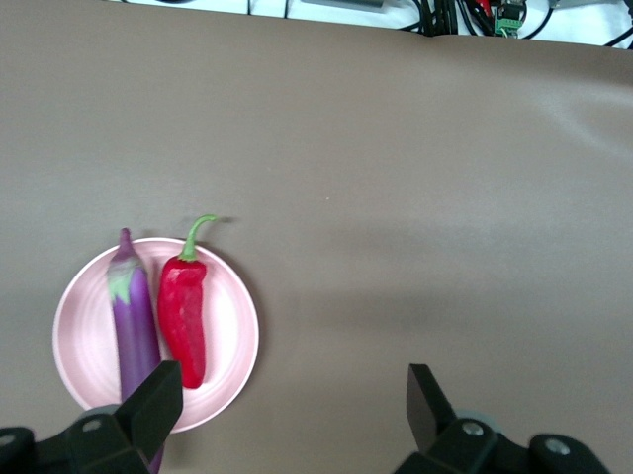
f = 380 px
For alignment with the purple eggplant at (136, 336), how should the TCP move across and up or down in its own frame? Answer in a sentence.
It's 16.1 cm left and 4.3 cm down.
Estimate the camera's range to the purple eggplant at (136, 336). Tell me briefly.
Maybe 35.6 cm.
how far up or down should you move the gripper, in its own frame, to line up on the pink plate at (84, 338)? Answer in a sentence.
It's 5.7 cm down in the gripper's frame.
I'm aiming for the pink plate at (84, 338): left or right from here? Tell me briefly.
Easy: left.
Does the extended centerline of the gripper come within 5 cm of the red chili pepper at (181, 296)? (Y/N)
N
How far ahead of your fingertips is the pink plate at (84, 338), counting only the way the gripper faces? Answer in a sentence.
That'd be 22.1 cm.
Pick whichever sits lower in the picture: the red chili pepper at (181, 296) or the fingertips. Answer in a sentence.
The fingertips are lower in the picture.
